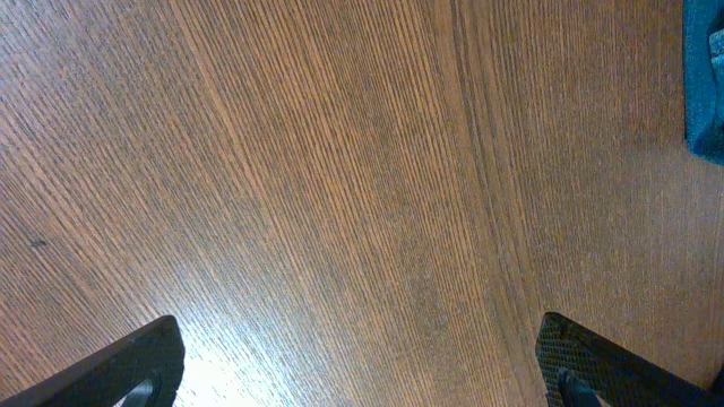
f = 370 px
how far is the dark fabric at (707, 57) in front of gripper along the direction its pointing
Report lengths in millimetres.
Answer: about 143 millimetres
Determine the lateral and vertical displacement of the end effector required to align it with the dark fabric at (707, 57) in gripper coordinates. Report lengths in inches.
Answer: 7.4 inches right / 2.2 inches up
